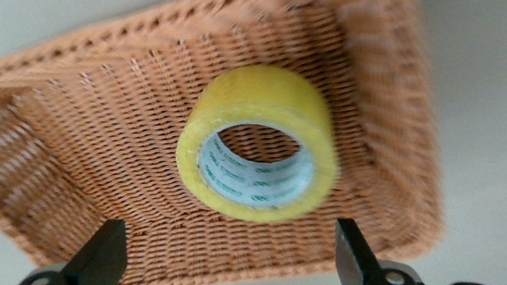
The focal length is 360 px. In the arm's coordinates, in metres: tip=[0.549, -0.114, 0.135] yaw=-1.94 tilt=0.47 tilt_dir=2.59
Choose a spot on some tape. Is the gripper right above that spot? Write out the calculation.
Tape: at (261, 94)
Where the gripper would land: (247, 127)
Gap right in the image: about 0.008 m
Gap up in the image: about 0.018 m
Image right, in the arm's axes = (cos(yaw), sin(yaw)) = (cos(-1.94), sin(-1.94)) = (-0.361, -0.933)
Image up, in the arm's axes = (-sin(yaw), cos(yaw)) = (0.933, -0.361)
Move = gap right * image right + gap up * image up = 0.008 * (-0.361, -0.933) + 0.018 * (0.933, -0.361) = (0.014, -0.014) m
Goal = tip + move = (0.549, -0.114) + (0.014, -0.014) = (0.563, -0.128) m
Length of the move = sqrt(0.014^2 + (-0.014)^2) = 0.01980 m
Lined up (within 0.02 m)? 0.01980 < 0.02, so yes
